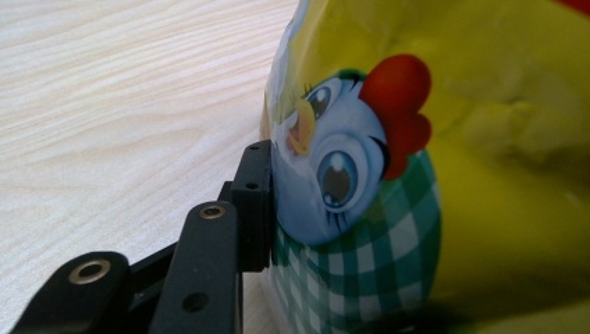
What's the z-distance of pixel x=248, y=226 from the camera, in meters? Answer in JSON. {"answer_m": 0.088}
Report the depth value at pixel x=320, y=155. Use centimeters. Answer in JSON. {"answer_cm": 7.2}
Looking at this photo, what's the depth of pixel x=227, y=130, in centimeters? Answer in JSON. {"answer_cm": 16.3}
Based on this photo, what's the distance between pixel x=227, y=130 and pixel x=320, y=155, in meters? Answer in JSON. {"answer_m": 0.101}
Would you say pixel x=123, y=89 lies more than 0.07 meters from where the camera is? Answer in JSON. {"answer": true}
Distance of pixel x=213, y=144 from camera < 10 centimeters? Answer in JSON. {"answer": false}
